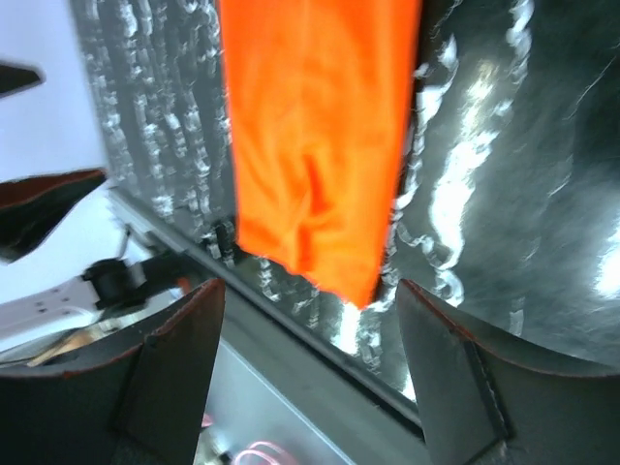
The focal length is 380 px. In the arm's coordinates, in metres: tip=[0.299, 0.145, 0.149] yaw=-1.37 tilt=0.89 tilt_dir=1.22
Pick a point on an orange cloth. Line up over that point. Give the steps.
Orange cloth: at (320, 70)
Going straight down, the gripper lands at: (474, 198)
Error right in the image ~ -0.122 m
Error up in the image ~ 0.071 m
Image right, in the arm's axes = (cos(yaw), sin(yaw)) = (cos(-1.37), sin(-1.37)) = (0.199, -0.980)
Image up, in the arm's axes = (-sin(yaw), cos(yaw)) = (0.980, 0.199)
Move = error right * image right + error up * image up = -0.122 * (0.199, -0.980) + 0.071 * (0.980, 0.199) = (0.045, 0.134) m
Target = tip + move = (0.299, 0.145) + (0.045, 0.134) = (0.344, 0.279) m
Distance to move = sqrt(0.045**2 + 0.134**2) = 0.141 m
Lined up before the move (within 0.02 m)? 0.141 >= 0.02, so no
